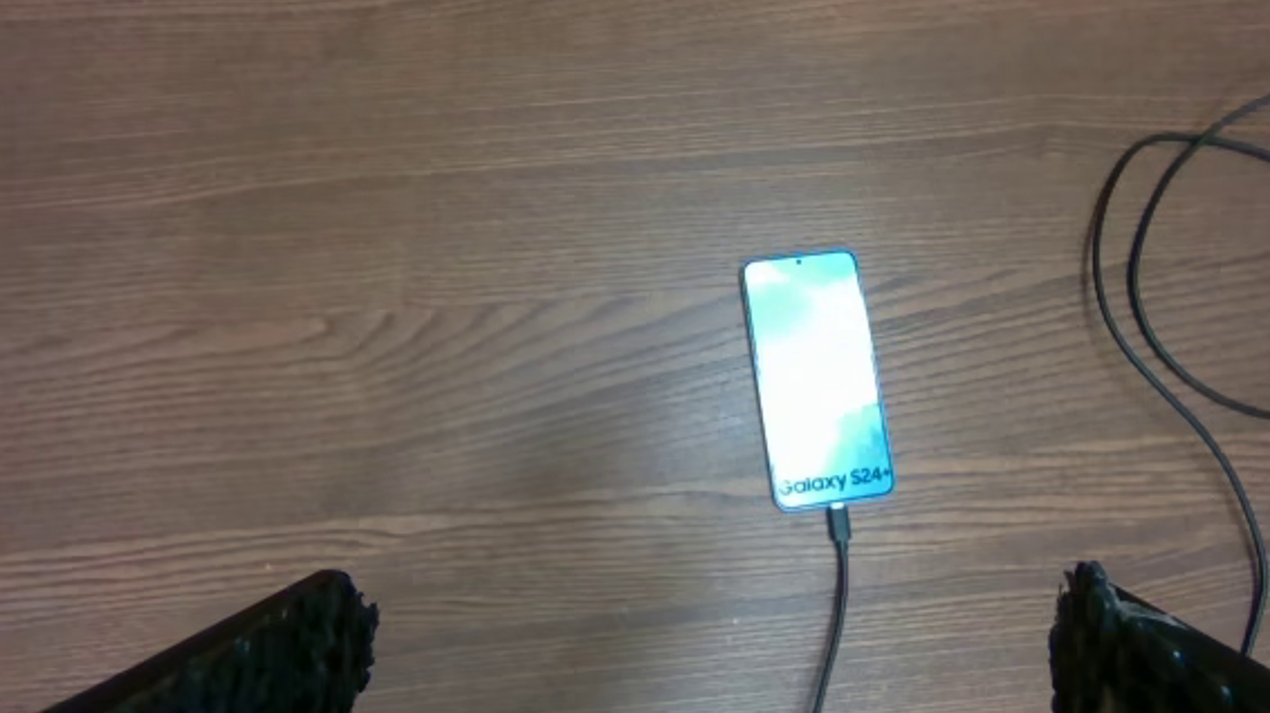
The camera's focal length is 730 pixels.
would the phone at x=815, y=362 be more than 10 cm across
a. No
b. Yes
a
